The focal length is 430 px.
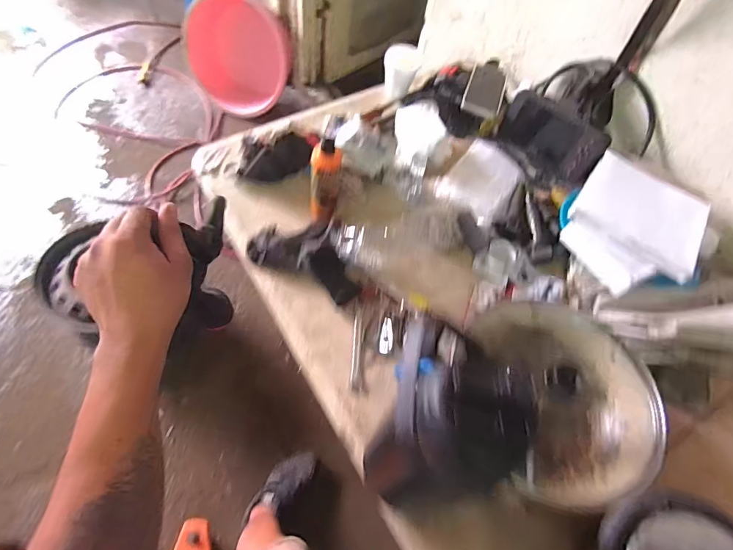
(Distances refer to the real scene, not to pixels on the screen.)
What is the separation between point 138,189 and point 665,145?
1.854 metres

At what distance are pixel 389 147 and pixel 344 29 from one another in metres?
1.496

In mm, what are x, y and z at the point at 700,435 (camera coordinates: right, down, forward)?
(528, 254, 709)

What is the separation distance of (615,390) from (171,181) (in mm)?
1790

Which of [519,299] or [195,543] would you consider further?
[195,543]

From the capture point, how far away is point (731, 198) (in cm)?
80.4

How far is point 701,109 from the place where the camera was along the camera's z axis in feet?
2.558

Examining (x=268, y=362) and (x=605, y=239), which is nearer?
(x=605, y=239)

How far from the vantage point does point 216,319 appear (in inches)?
56.32

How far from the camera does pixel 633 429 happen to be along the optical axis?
63.2cm

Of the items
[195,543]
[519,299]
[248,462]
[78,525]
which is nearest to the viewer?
[78,525]

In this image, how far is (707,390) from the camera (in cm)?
71.6

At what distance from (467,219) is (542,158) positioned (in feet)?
0.820

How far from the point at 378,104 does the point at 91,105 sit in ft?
6.147

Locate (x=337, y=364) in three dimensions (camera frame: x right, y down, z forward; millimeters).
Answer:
(-47, 142, 676)

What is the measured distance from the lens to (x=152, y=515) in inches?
12.92

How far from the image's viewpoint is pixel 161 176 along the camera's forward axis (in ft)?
6.119

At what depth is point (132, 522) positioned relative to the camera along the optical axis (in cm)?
31.1

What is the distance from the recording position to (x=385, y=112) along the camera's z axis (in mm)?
991

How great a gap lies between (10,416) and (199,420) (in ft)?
2.026

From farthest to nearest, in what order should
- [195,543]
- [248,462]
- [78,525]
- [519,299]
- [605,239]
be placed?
1. [248,462]
2. [195,543]
3. [519,299]
4. [605,239]
5. [78,525]

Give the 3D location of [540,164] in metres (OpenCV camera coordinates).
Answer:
(0.372, -0.238, 0.944)

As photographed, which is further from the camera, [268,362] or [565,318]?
[268,362]
